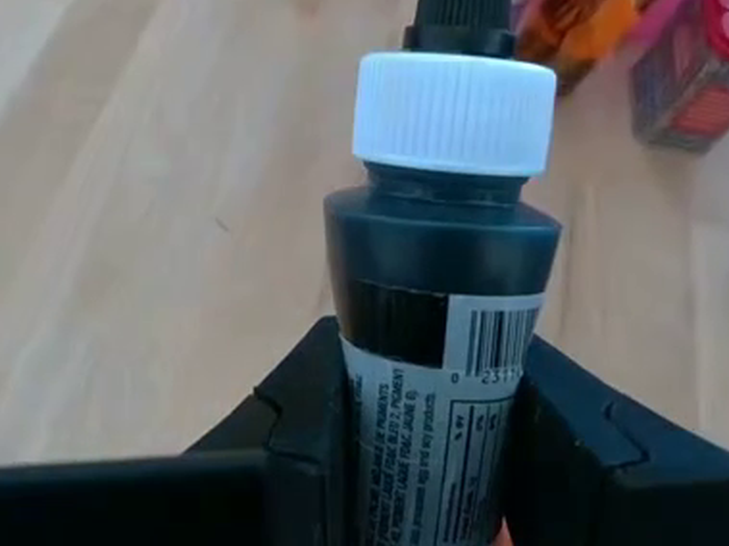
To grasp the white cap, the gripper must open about 1.4 cm.
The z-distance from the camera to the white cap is 7.5 cm.
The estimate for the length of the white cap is 2.5 cm.
